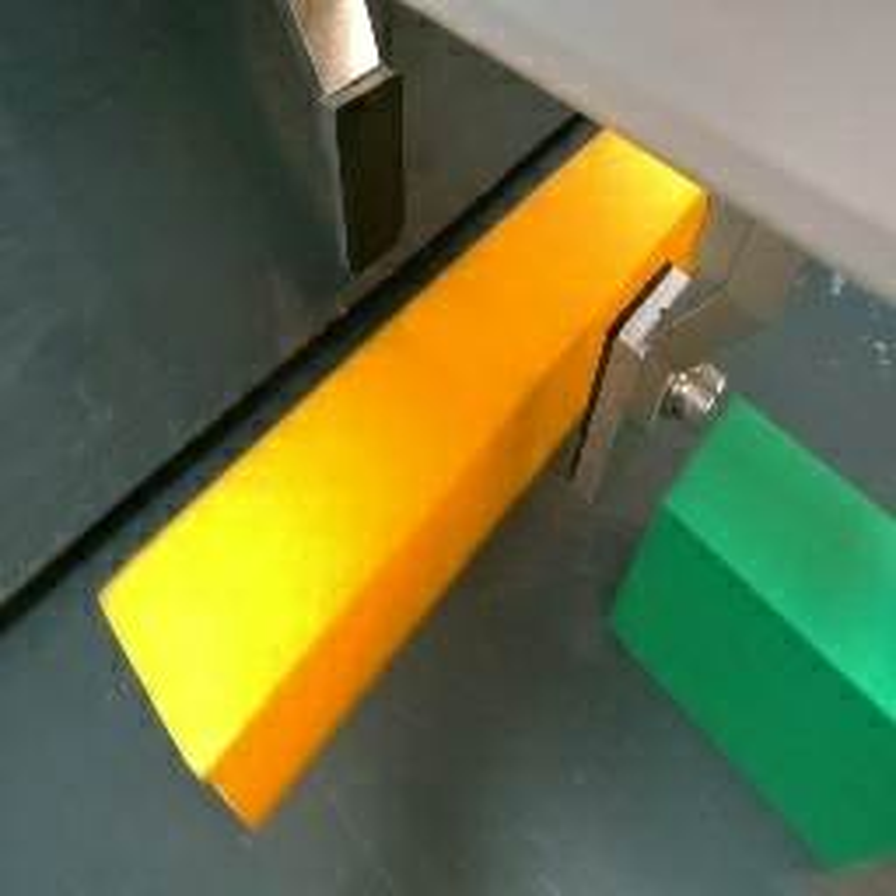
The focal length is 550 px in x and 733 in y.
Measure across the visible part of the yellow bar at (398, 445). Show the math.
Actual size ≈ 5.4 cm
Edge pixels: (323, 385), (495, 523)
Size in pixels = √((495 − 323)² + (523 − 385)²) = 221 px
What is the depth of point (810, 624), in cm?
9.4
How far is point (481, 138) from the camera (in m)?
0.212
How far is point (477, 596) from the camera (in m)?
0.145
